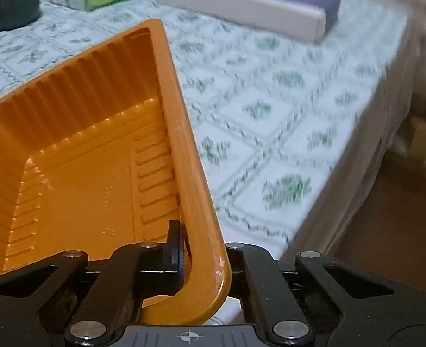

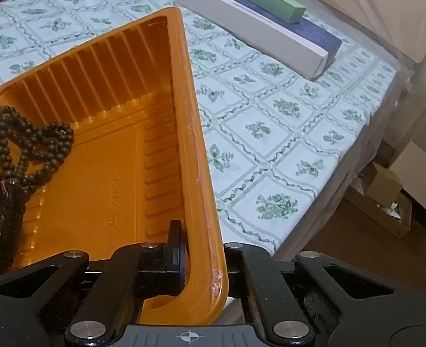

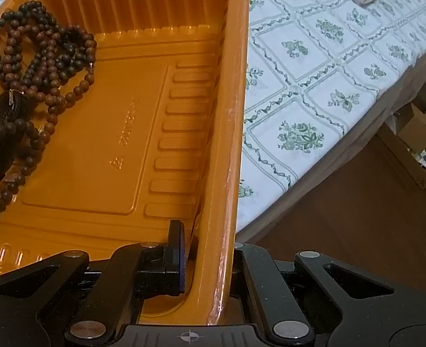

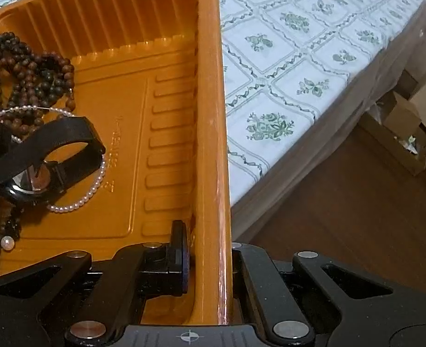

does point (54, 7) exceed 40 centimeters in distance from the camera no
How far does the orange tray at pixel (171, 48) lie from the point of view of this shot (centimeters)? 23.1
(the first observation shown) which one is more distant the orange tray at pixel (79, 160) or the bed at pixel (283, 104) bed
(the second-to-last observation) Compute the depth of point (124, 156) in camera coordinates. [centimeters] 20.5
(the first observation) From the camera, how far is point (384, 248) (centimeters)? 89.4
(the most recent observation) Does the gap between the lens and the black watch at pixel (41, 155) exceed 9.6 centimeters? yes
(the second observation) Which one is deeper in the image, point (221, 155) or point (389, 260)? point (389, 260)
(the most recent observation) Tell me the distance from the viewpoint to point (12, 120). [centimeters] 20.0
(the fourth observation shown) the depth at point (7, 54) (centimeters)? 21.1
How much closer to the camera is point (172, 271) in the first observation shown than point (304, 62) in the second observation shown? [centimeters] 52.6
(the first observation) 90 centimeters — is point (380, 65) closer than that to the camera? yes
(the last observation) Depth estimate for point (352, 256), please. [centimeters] 92.0
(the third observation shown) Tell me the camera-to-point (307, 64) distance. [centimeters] 37.9
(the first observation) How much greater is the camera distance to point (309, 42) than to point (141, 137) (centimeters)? 30.4
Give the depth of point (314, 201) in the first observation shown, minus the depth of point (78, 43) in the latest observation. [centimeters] 5.7
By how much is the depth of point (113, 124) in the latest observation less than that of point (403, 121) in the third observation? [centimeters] 91.0
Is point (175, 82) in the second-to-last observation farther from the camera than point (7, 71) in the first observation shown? no
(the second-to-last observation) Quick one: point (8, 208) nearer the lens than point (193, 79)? yes
